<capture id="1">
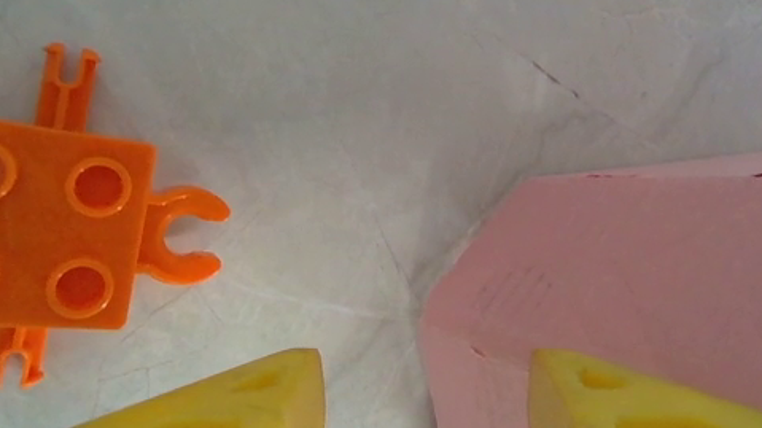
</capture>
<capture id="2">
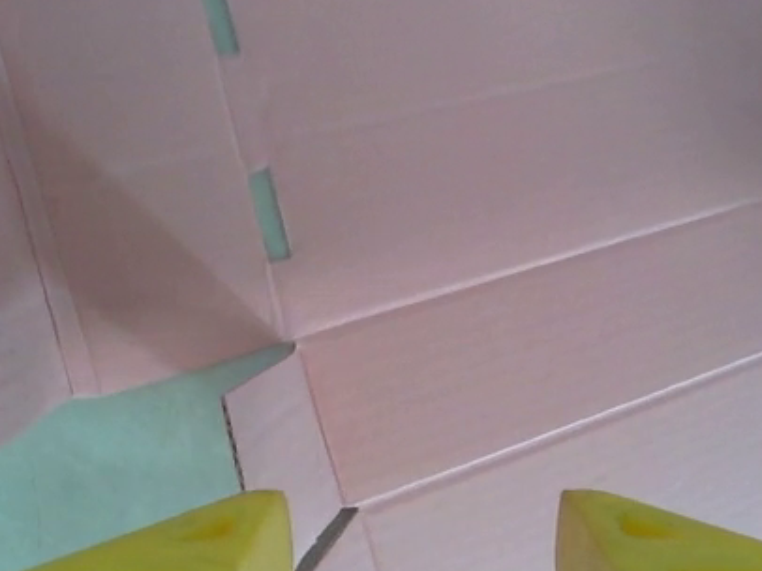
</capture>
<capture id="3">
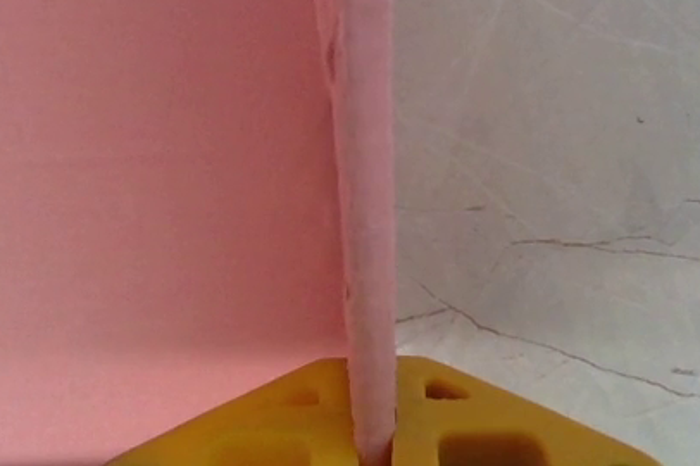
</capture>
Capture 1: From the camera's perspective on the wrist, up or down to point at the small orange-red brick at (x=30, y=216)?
up
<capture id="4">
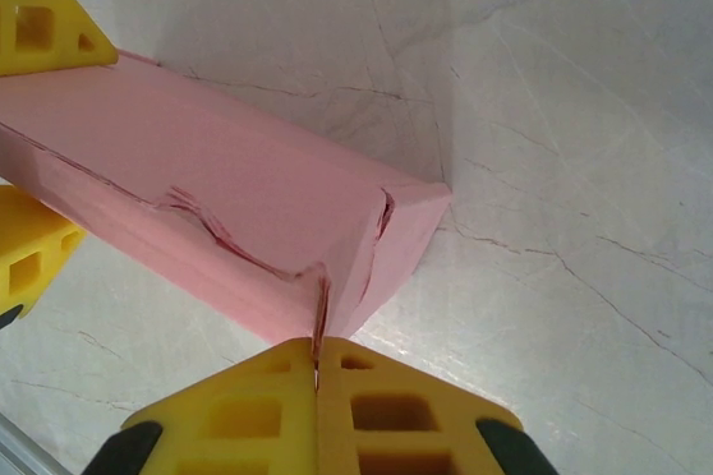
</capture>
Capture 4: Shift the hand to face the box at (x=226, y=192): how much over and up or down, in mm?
20 millimeters left and 18 millimeters up
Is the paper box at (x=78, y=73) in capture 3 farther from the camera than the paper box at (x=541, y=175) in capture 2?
no
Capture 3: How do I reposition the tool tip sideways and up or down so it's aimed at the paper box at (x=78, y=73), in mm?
39 millimeters left and 42 millimeters up
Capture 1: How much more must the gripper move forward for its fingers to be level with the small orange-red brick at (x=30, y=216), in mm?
13 millimeters
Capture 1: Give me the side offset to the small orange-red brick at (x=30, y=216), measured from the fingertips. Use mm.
61 millimeters left
